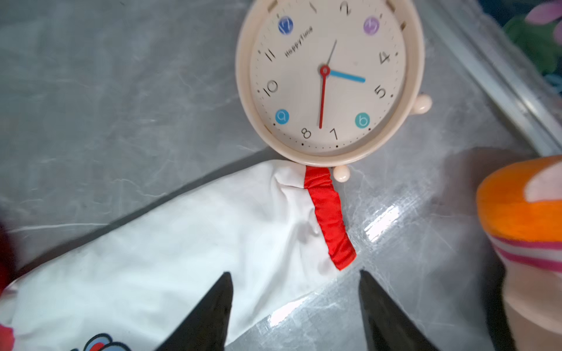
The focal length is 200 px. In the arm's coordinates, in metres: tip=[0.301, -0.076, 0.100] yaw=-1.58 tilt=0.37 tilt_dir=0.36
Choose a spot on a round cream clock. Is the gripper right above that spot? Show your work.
Round cream clock: pixel (328, 82)
Spot straight below the gripper: (300, 220)
Offset right in the image ≈ 0.020 m
Offset up in the image ≈ 0.103 m
Image right, in the arm's axes = (cos(yaw), sin(yaw)) = (cos(-1.58), sin(-1.58)) = (-0.009, -1.000)
Image up, in the arm's axes = (-sin(yaw), cos(yaw)) = (1.000, -0.009)
Move = offset right × image right + offset up × image up = 0.020 × (-0.009, -1.000) + 0.103 × (1.000, -0.009) = (0.103, -0.021) m
Target = tip + move = (0.301, -0.076) + (0.103, -0.021) = (0.404, -0.097) m
Distance to move = √(0.103² + (-0.021)²) = 0.105 m
Lined up (within 0.02 m)? 0.105 ≥ 0.02, so no
